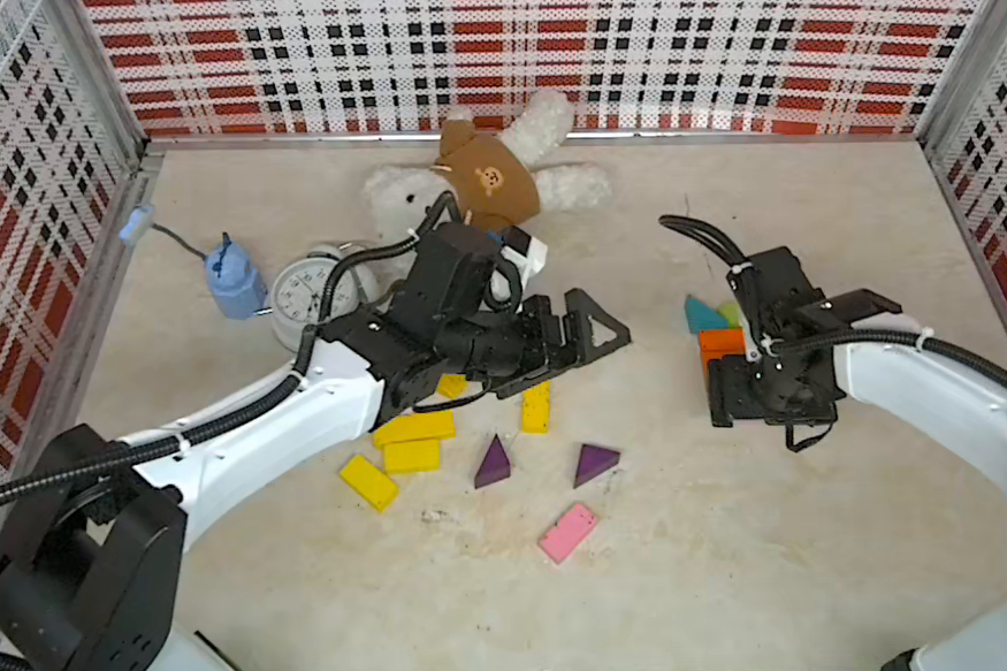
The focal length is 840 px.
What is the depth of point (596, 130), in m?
1.289
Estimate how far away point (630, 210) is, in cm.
115.6
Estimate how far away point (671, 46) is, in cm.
118.2
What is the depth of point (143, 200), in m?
1.194
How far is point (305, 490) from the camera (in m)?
0.906
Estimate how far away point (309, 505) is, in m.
0.905
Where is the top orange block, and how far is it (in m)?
(710, 340), 1.014 m
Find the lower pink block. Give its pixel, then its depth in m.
(576, 525), 0.872 m
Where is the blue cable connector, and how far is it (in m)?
(233, 277), 0.986 m
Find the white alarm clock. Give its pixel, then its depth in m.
(297, 291), 1.027 m
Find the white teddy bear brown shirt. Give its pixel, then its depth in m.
(508, 180), 1.082 m
